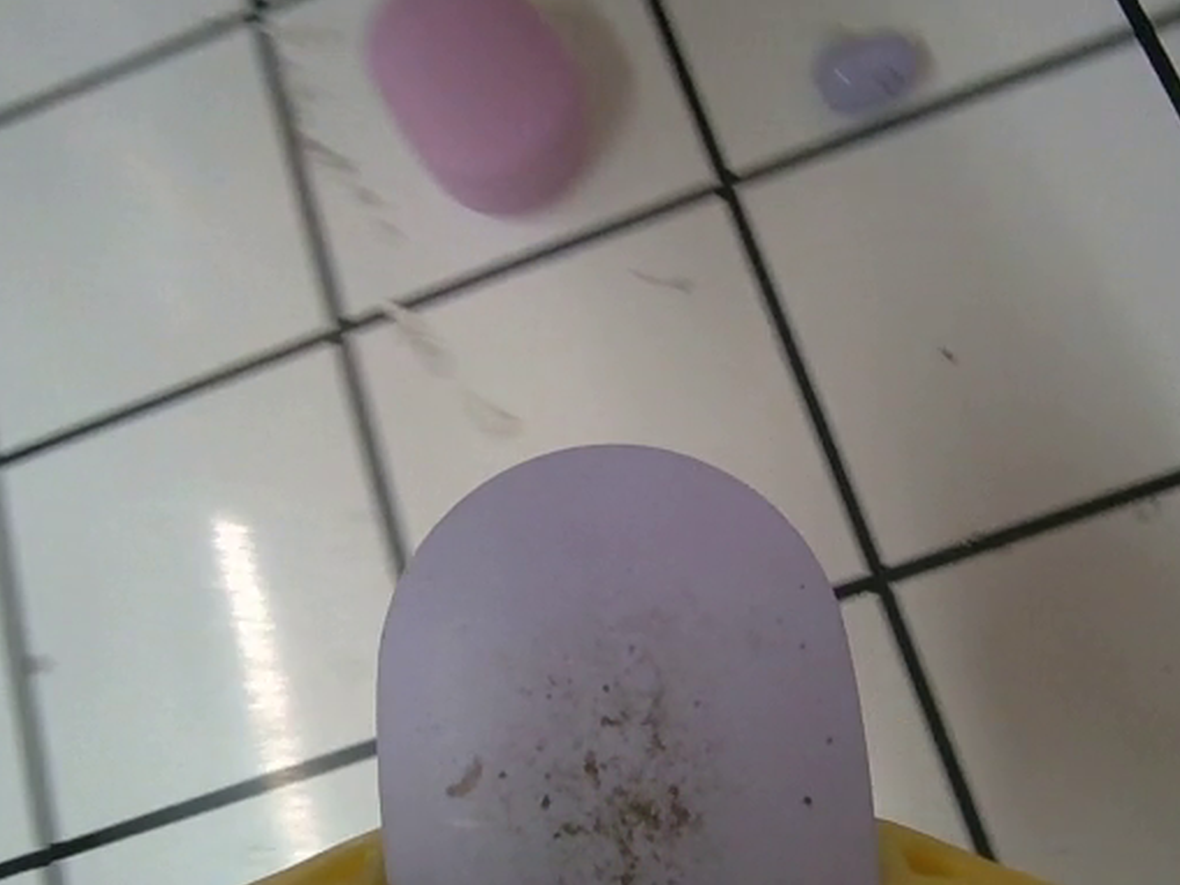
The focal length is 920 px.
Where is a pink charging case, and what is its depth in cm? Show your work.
Location: (483, 84)
Endpoints: (406, 138), (557, 38)
Span in pixels = sqrt((557 - 406)^2 + (138 - 38)^2) = 181 px
Actual span ≈ 4.1 cm
Distance from the camera = focal length * actual span / span in pixels = 920 * 4.1 / 181 = 20.8 cm
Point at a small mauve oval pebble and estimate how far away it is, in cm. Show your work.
Location: (863, 72)
Endpoints: (816, 84), (922, 58)
Span in pixels = sqrt((922 - 816)^2 + (84 - 58)^2) = 109 px
Actual span ≈ 2.5 cm
Distance from the camera = focal length * actual span / span in pixels = 920 * 2.5 / 109 = 21.1 cm
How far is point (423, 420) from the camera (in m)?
0.217
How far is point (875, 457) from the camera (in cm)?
19.9
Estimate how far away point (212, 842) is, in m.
0.206
